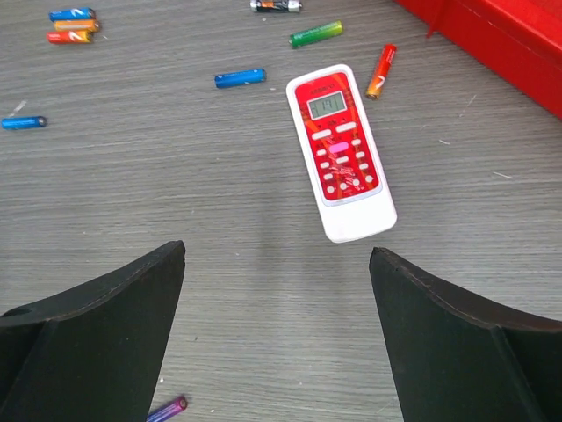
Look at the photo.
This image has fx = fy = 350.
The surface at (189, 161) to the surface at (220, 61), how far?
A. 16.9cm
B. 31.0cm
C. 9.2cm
C.
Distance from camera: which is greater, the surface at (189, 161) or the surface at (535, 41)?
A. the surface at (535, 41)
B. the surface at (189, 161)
B.
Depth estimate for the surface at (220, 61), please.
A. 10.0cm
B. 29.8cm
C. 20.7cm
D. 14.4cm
B.
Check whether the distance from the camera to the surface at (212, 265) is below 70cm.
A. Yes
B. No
A.
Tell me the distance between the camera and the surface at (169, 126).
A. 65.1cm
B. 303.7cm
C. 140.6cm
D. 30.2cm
D.
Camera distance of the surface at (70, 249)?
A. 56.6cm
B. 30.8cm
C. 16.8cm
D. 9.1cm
B.
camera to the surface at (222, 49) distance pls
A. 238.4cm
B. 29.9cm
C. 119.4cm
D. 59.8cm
B.
